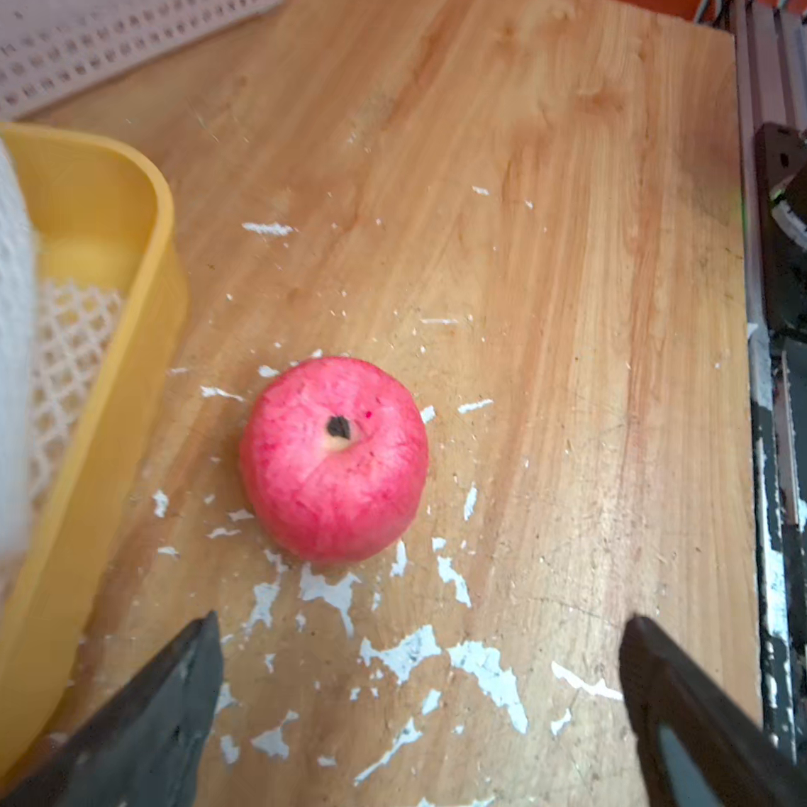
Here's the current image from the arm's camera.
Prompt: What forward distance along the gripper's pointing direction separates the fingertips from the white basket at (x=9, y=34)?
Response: It's 0.255 m.

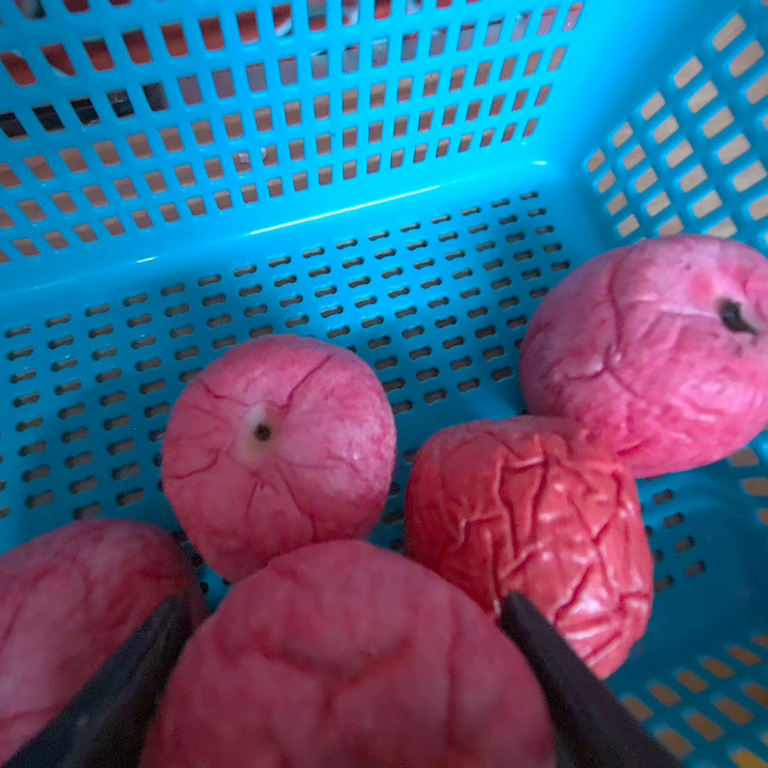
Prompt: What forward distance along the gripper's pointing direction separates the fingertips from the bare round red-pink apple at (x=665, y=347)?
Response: It's 0.046 m.

